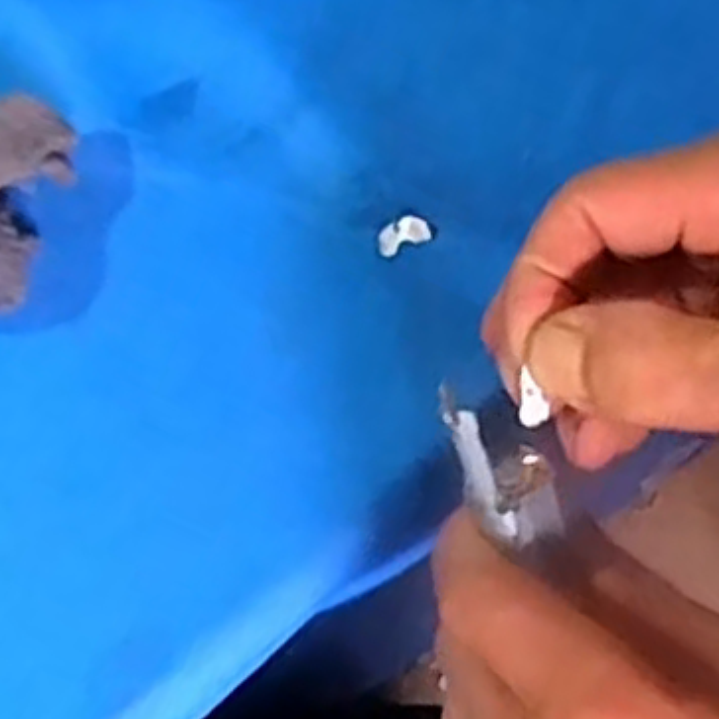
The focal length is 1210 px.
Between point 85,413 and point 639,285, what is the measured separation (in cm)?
18.9

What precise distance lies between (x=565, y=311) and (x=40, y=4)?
275 millimetres

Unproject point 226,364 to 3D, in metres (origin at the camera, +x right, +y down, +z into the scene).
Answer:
(-0.043, 0.002, 0.398)

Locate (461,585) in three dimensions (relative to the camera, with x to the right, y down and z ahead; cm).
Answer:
(2.4, 5.2, 27.8)

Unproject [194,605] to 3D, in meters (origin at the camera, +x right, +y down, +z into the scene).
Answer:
(-0.050, 0.075, 0.373)

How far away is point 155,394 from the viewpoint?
0.398 meters

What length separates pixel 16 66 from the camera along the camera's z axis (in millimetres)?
447

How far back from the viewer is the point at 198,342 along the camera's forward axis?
0.402 m

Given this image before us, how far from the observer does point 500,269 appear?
394mm

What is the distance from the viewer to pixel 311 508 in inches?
14.89

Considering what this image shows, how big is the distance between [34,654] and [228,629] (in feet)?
0.194

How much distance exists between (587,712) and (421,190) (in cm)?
20.8

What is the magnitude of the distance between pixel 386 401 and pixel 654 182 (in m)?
0.139

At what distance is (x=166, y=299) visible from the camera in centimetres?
40.8

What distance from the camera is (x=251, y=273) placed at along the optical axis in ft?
1.336

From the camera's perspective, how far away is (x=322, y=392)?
1.279 ft

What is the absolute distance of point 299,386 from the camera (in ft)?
1.286

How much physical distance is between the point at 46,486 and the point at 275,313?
3.60 inches
